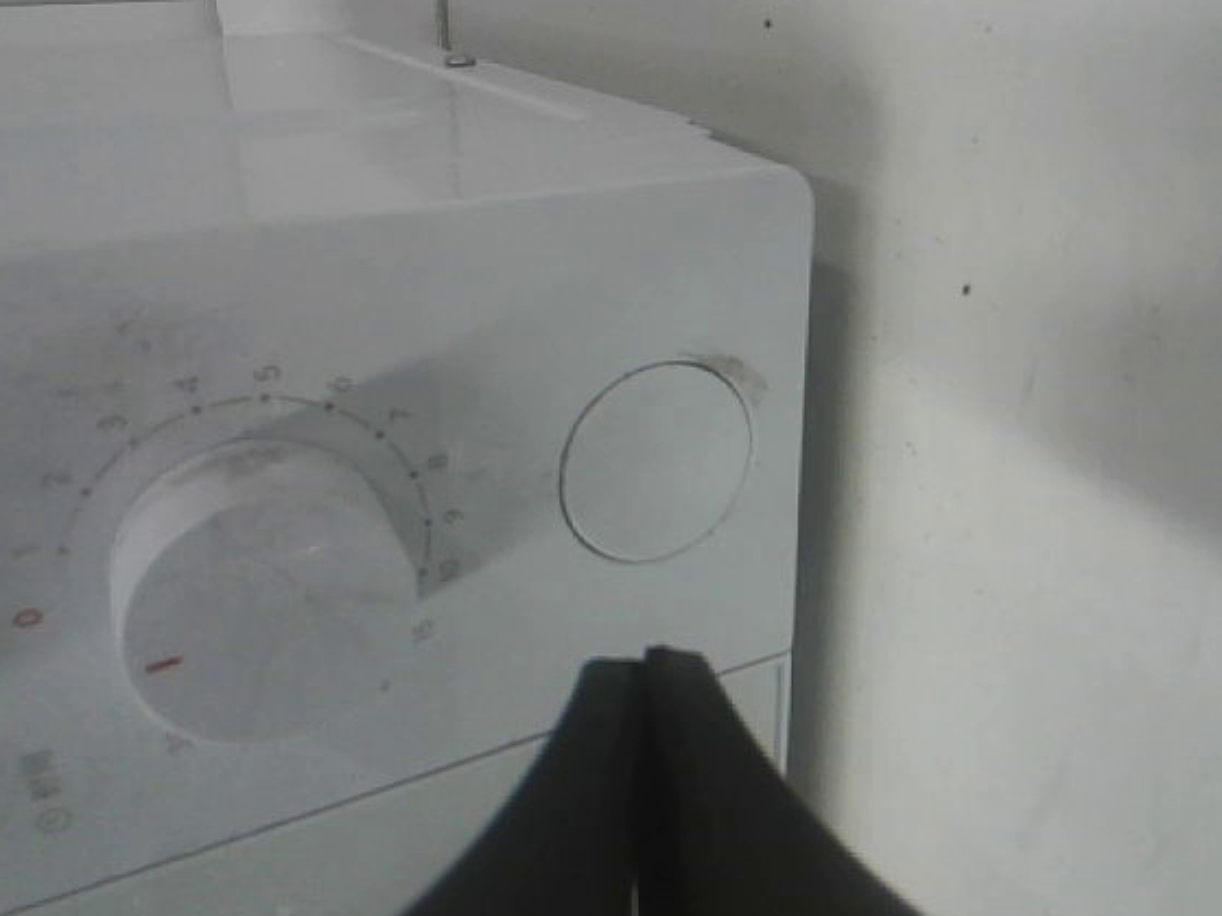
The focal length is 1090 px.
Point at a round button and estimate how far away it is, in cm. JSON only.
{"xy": [659, 462], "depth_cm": 17.7}
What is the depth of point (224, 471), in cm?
13.9
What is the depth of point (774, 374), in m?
0.182
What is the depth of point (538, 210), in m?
0.154
